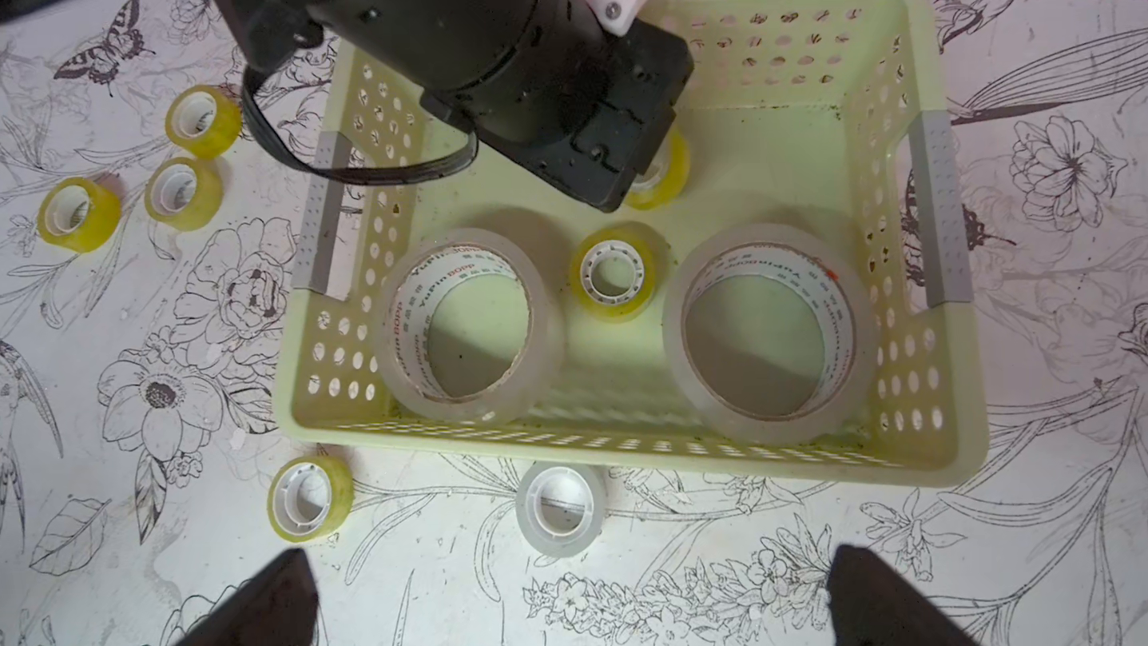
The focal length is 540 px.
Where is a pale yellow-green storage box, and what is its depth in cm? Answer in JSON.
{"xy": [814, 82], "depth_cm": 31.5}
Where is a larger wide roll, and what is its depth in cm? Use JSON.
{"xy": [776, 253], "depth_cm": 27.4}
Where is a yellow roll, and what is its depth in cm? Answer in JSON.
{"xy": [79, 209], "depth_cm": 40.6}
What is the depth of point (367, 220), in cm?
30.5
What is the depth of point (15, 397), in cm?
37.1
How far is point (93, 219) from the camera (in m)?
0.383
